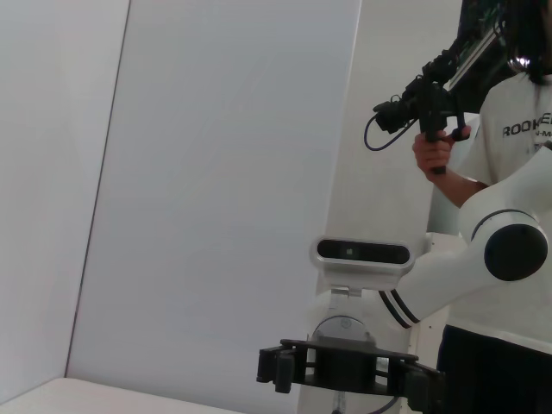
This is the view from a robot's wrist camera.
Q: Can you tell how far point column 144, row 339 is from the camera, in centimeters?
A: I'd say 86.8 cm.
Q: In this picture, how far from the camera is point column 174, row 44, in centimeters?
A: Depth: 89.8 cm.
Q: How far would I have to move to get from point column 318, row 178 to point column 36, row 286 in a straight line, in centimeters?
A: roughly 45.9 cm
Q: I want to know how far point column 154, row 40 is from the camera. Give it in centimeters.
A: Around 89.9 cm.
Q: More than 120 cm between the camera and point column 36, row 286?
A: no
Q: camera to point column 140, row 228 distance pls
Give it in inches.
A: Estimated at 34.3 in.
